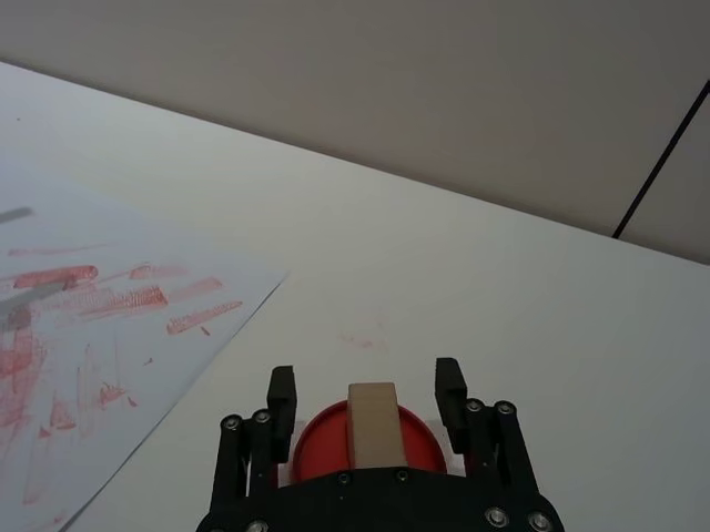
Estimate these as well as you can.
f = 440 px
**Question:** Could you work out the distance between the stamp seen at (372, 423) and the point at (236, 513)?
**Answer:** 5.8 cm

**Question:** Give an estimate of the distance between the point at (551, 191) and the point at (148, 466).
**Answer:** 34.2 cm

**Question:** distance camera the stamp seen at (372, 423)
**Answer:** 14.8 cm

